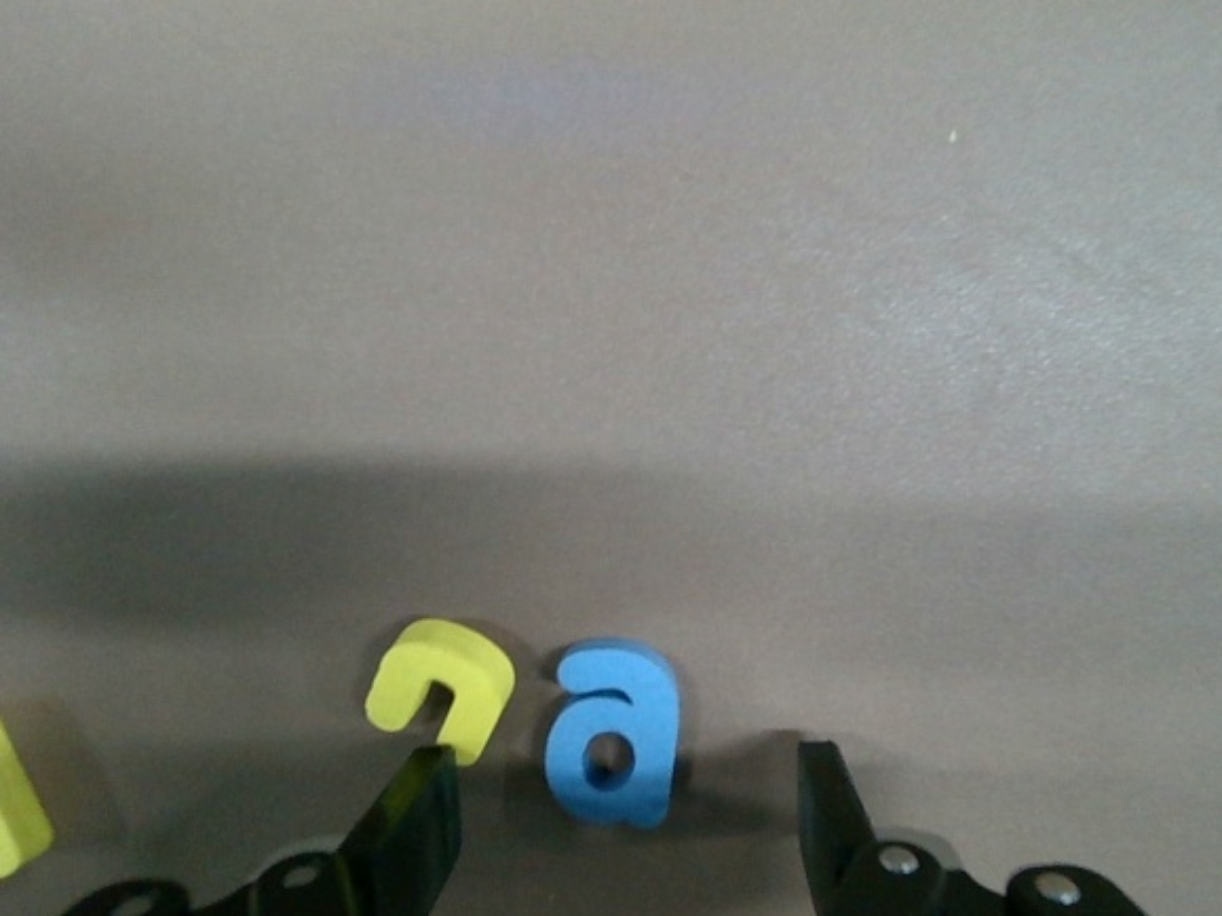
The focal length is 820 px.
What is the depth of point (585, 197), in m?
0.153
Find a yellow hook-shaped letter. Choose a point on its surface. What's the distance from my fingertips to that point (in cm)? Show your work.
Where the fingertips would meet: at (626, 771), depth ≈ 16.4 cm
Yellow hook-shaped letter: at (433, 651), depth ≈ 14.8 cm
Forward = object depth - fingertip depth = 14.8 - 16.4 = -1.6 cm
Right of the fingertips ≈ -3.4 cm
Down from the fingertips ≈ -2.8 cm
Straight-line distance = √(forward² + right² + down²) = √((-1.6)² + (-3.4)² + (-2.8)²) = 4.7 cm
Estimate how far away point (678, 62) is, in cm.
15.2
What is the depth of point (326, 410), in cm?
15.6
